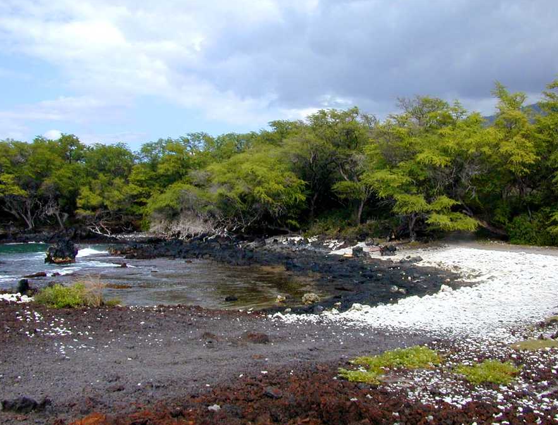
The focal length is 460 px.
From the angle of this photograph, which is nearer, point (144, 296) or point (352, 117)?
point (144, 296)

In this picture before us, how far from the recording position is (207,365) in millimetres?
7723

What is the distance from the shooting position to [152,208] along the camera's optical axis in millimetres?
41909

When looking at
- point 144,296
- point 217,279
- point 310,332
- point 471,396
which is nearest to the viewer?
point 471,396

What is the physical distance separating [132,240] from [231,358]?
37016mm

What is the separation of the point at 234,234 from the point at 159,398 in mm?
34430

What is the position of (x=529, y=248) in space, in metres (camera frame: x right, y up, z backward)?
(13.61, -1.94, -24.30)

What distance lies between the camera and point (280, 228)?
132 ft

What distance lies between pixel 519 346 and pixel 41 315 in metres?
10.8

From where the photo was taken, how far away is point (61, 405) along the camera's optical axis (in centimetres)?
586

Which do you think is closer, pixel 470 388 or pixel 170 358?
pixel 470 388

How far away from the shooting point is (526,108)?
28834mm

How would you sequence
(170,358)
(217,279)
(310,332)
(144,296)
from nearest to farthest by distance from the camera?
(170,358) → (310,332) → (144,296) → (217,279)

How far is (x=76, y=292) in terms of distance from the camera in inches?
515

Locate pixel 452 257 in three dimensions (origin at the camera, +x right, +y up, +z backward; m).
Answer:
(9.12, -2.38, -23.76)

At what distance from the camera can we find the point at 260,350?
8.95 metres

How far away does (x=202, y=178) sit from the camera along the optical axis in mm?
42385

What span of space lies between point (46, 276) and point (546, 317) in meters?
21.1

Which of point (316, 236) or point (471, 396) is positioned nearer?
point (471, 396)

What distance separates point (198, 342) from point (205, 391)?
3.68 meters

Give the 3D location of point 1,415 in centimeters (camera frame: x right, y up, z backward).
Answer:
(-322, -236, -540)

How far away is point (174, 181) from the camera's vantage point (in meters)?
51.1

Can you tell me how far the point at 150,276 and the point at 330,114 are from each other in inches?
878
